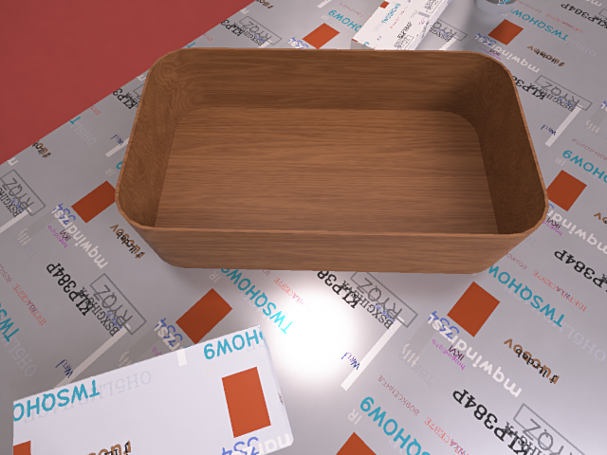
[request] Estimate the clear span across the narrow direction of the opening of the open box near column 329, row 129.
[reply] Approx. 21 cm.
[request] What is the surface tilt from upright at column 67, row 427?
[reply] Approx. 90 degrees.
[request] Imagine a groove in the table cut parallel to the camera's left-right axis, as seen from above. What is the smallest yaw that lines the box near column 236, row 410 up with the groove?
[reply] Approx. 17 degrees.
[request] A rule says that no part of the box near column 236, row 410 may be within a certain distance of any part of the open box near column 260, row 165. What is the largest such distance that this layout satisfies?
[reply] Approx. 7 cm.
